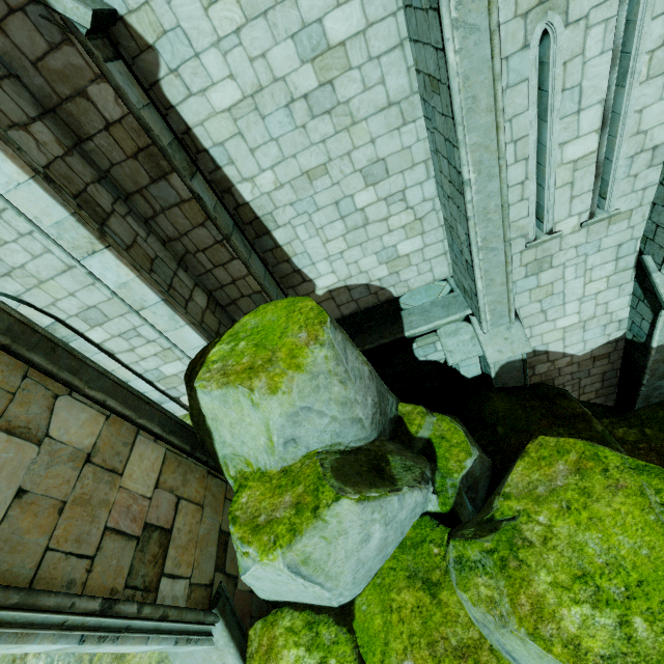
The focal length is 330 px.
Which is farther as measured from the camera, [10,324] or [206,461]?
[206,461]

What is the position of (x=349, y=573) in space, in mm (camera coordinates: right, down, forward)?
(190, 2683, 3693)

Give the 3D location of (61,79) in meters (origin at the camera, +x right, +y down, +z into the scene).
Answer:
(-3.26, -3.04, 4.00)

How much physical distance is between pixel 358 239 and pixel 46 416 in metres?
5.44

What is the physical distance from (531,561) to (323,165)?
5.95 m

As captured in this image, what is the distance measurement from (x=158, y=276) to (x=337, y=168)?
11.2 ft

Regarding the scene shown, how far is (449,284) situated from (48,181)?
7.08 m

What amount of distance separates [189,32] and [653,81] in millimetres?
6034

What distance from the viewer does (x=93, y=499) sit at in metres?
3.01

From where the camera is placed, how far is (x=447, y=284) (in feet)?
25.2

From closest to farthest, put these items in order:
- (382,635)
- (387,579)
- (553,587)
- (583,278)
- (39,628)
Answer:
(39,628)
(553,587)
(382,635)
(387,579)
(583,278)

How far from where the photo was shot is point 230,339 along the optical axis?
4277 millimetres

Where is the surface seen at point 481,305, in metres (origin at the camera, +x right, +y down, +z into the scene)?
(2.70, -0.48, 5.97)

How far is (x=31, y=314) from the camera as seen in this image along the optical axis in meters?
5.42

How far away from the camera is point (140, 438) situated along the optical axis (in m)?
3.69

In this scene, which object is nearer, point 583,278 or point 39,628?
point 39,628

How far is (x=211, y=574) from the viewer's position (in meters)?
3.95

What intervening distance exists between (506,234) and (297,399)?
397cm

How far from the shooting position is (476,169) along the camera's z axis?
4324 millimetres

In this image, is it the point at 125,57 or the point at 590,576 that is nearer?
the point at 590,576

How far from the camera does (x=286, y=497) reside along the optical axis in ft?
11.7

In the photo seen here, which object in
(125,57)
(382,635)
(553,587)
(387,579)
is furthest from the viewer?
(125,57)

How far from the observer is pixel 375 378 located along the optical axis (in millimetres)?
4645
